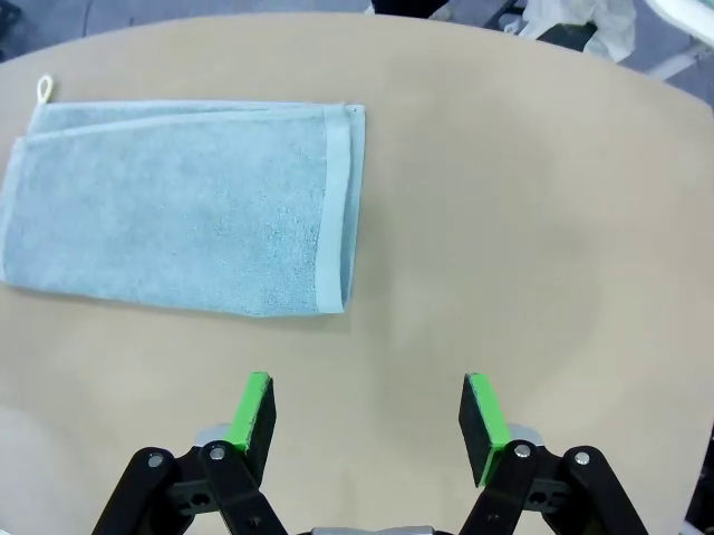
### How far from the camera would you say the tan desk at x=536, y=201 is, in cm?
31.2 centimeters from the camera.

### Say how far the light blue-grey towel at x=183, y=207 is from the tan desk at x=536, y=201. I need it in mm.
Roughly 291 millimeters in a straight line.

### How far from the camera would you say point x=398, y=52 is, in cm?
That's 30.7 centimeters.

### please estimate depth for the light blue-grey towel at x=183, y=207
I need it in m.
The camera is 0.305 meters from the light blue-grey towel at x=183, y=207.

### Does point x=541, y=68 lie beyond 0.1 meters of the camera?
Yes.

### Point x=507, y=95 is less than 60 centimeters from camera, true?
Yes.

